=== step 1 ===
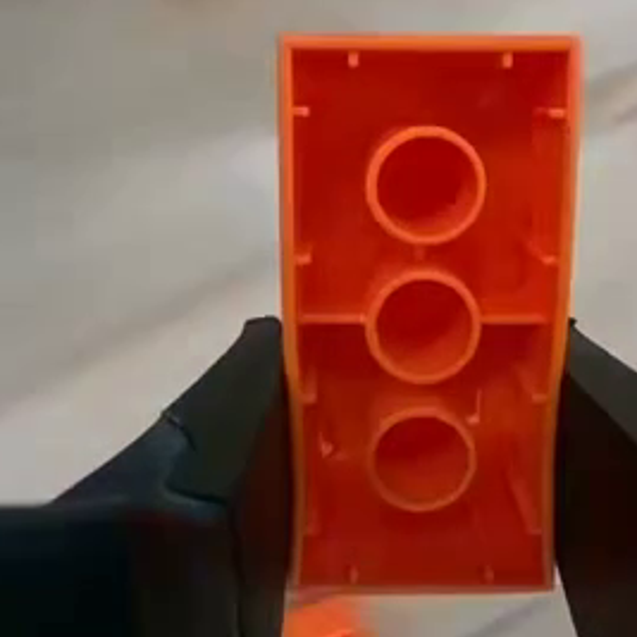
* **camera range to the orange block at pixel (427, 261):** 8.7 centimeters
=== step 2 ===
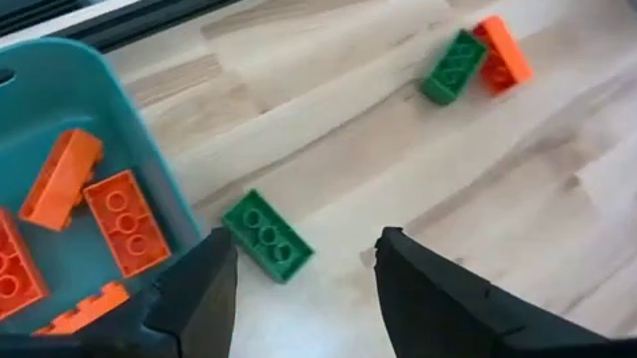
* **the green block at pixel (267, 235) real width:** 3.5 centimeters
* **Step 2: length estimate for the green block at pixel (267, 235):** 6.3 centimeters
